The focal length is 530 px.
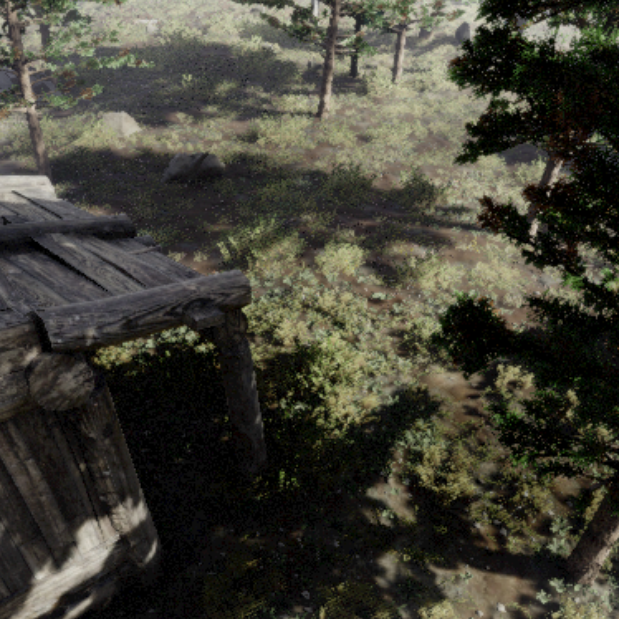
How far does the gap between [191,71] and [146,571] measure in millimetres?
23957

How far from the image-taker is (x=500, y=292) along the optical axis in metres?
12.9

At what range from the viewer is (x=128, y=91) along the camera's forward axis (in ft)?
75.4

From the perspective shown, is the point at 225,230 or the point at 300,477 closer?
the point at 300,477

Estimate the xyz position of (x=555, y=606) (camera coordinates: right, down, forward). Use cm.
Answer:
(329, 397, 654)

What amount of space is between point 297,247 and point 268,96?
1232 centimetres

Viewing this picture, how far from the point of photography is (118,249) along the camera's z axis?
6677 millimetres

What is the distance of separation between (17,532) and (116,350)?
5.75 meters

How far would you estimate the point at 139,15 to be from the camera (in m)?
33.3

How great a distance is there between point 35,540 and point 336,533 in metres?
3.88

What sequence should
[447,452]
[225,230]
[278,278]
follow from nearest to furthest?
[447,452], [278,278], [225,230]

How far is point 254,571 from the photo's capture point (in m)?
6.52

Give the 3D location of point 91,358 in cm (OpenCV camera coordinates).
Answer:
(-415, 98, 1006)

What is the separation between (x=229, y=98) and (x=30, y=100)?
9433mm

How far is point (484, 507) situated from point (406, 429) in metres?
1.82

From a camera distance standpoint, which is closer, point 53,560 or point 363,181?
point 53,560

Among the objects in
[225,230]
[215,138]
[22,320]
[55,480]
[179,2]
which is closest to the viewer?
[22,320]

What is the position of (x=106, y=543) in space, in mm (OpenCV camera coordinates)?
(-2338, 2706, 5741)

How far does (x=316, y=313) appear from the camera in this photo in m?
11.5

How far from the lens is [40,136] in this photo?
50.1 feet

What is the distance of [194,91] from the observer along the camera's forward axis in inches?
899

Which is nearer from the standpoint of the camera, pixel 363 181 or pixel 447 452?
pixel 447 452

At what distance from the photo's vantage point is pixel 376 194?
54.7ft
